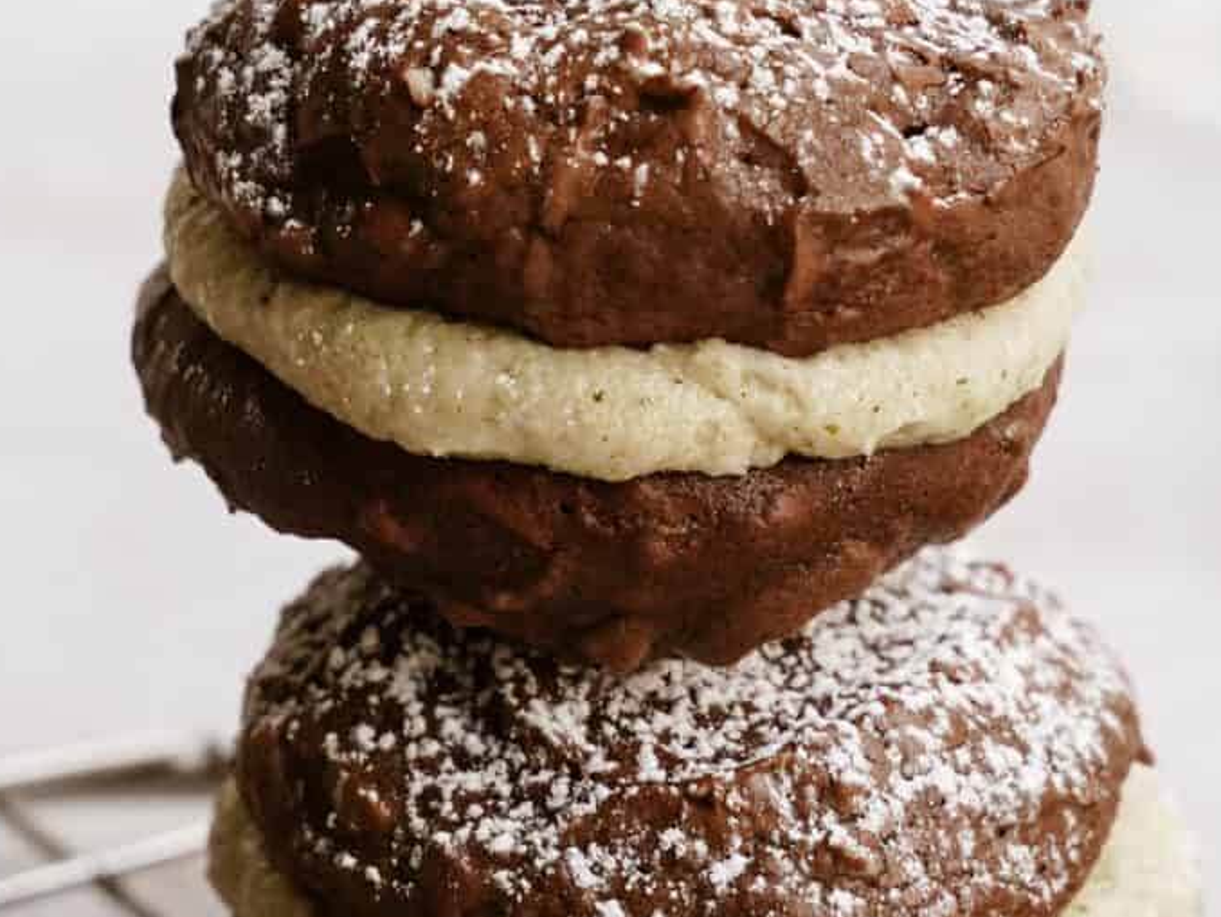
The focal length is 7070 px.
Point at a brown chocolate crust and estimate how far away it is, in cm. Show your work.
Location: (643, 96)
Opposite edges: (184, 78), (1095, 125)
Apparent size = sqrt((1095 - 184)**2 + (125 - 78)**2) = 912 px
Physical size ~ 6.4 cm
Depth = focal length * physical size / apparent size = 7070 * 6.4 / 912 = 49.6 cm
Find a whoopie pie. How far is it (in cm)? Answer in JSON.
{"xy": [685, 914], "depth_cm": 50.6}
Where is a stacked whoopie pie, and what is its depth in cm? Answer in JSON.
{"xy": [649, 553], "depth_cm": 49.6}
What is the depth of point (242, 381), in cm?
50.9
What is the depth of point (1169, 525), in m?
0.677
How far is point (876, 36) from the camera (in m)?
0.500
